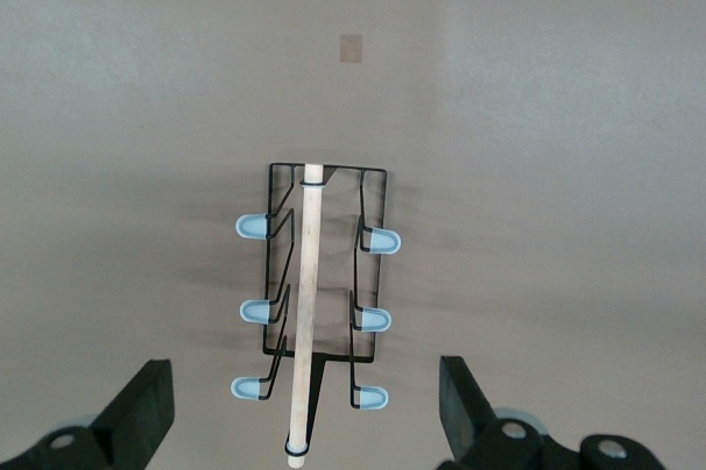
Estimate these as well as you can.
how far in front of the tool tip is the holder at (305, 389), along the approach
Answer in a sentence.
The remaining forward travel before the fingers are even with the holder at (305, 389) is 18.4 centimeters.
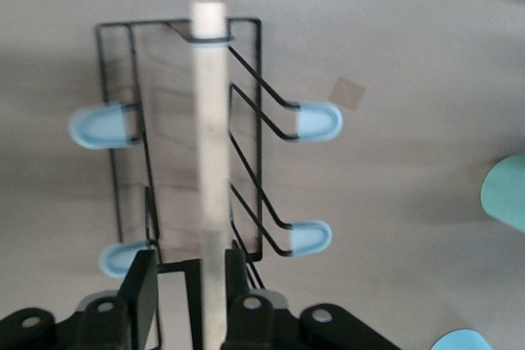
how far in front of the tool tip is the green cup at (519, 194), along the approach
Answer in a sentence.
The remaining forward travel before the fingers are even with the green cup at (519, 194) is 22.2 centimeters.
